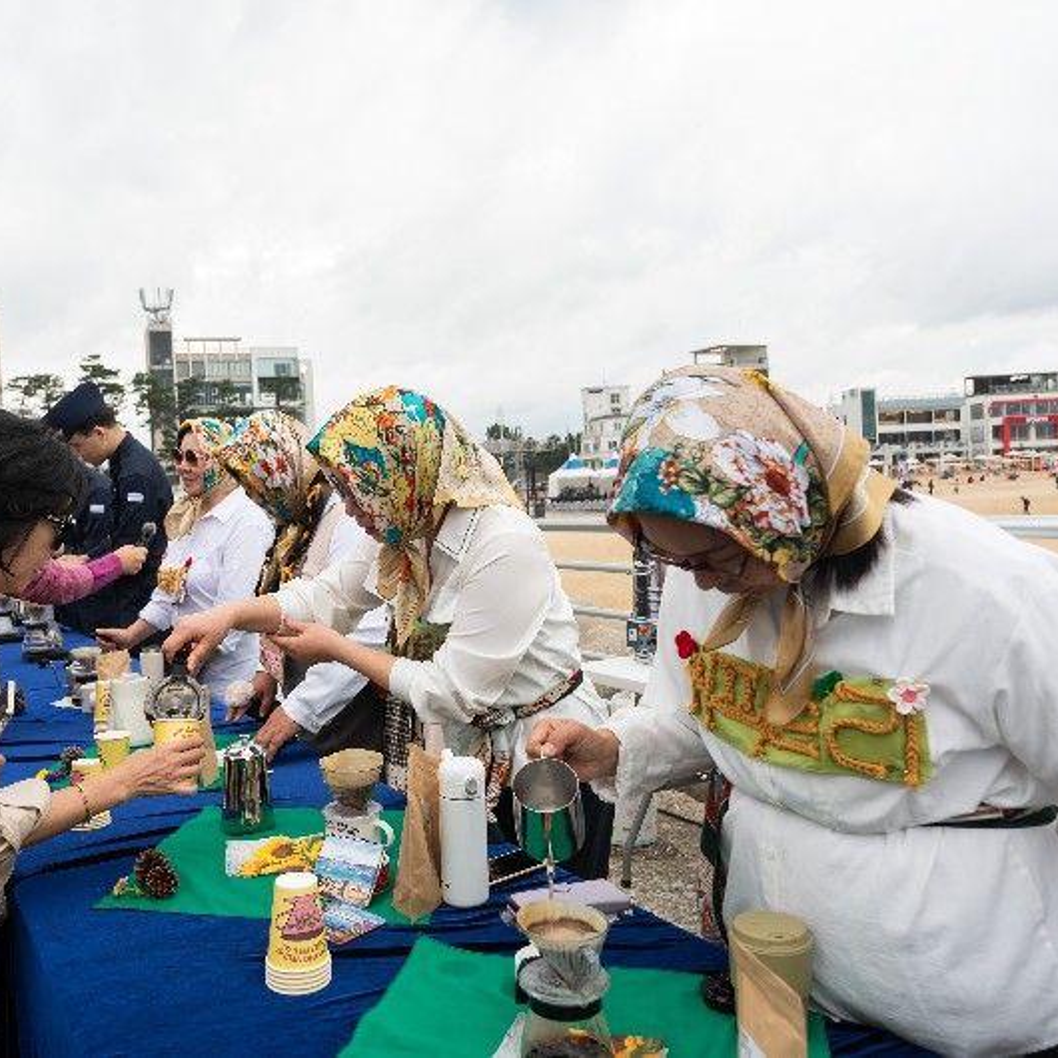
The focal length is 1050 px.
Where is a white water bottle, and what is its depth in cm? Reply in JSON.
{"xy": [464, 829], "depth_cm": 148.9}
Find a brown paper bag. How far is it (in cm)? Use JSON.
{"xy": [420, 841], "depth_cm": 147.4}
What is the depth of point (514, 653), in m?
1.892
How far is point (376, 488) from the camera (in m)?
2.052
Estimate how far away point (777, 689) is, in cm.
125.9
